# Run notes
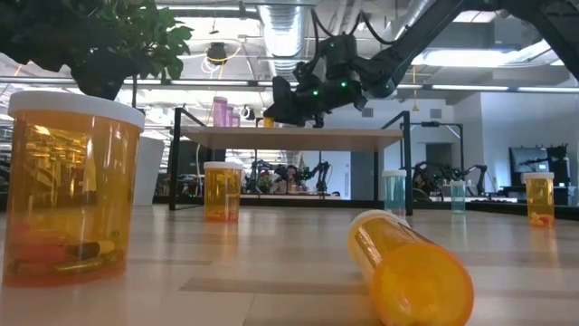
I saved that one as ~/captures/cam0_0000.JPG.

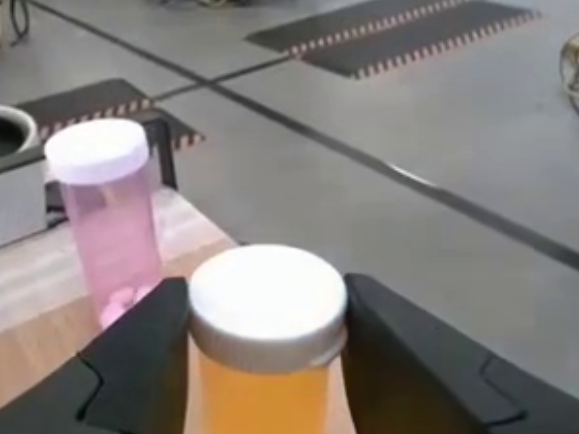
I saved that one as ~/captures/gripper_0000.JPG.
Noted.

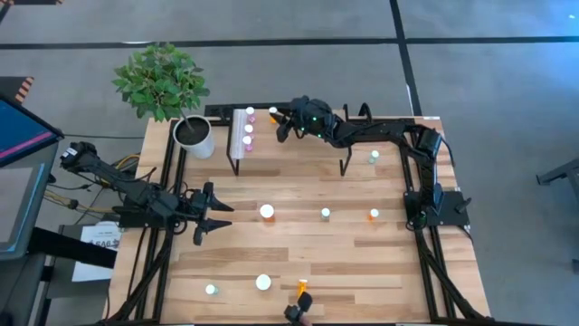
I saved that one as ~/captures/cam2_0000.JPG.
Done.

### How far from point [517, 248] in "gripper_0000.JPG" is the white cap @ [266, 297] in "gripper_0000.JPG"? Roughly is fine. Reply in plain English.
A string stretched from the white cap @ [266, 297] in "gripper_0000.JPG" to point [517, 248] in "gripper_0000.JPG" would measure 1.8m.

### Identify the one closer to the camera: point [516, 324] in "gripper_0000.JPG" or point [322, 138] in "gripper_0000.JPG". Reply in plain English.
Of point [516, 324] in "gripper_0000.JPG" and point [322, 138] in "gripper_0000.JPG", the shallower in depth is point [516, 324] in "gripper_0000.JPG".

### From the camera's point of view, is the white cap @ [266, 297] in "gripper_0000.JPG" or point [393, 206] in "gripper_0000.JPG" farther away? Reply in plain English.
In terms of distance to the camera, between point [393, 206] in "gripper_0000.JPG" and the white cap @ [266, 297] in "gripper_0000.JPG" the larger belongs to point [393, 206] in "gripper_0000.JPG".

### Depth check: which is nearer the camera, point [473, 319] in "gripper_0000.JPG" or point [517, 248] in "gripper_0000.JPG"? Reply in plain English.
The nearer to the camera, of point [473, 319] in "gripper_0000.JPG" and point [517, 248] in "gripper_0000.JPG", is point [473, 319] in "gripper_0000.JPG".

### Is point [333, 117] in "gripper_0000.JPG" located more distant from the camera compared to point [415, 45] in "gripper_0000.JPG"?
No

